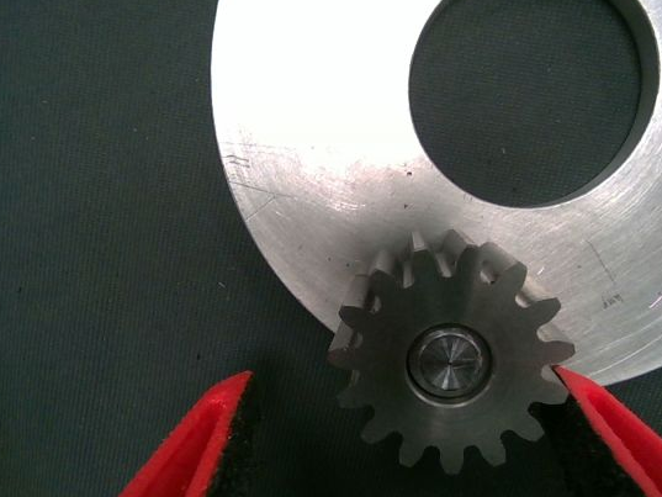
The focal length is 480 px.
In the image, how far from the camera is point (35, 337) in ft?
0.430

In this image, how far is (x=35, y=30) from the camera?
12.1 centimetres

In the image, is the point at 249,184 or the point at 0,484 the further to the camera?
the point at 0,484

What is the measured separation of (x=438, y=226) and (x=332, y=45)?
4.5 centimetres

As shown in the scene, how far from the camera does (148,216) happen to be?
12.1 cm

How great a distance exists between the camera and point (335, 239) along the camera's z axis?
0.110 meters

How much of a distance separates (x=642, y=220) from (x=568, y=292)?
0.072ft

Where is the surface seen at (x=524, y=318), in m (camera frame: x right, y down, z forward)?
(0.034, 0.012, 0.081)

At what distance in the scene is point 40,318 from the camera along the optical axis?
0.130 metres

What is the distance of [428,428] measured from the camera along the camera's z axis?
83 mm

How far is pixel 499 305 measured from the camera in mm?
79

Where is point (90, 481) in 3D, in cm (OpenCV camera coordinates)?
(-6.7, 6.6, 13.4)

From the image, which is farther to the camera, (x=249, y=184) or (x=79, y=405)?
(x=79, y=405)

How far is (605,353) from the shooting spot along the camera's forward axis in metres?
0.102

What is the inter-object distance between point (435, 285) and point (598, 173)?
0.055 meters

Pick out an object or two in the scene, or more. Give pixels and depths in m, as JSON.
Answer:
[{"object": "small dark steel toothed gear", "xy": [450, 361], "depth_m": 0.079}, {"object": "dark tabletop", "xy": [85, 213], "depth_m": 0.124}, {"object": "flat shiny metal disc", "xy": [329, 163], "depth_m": 0.108}]

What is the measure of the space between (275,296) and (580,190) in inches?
2.96
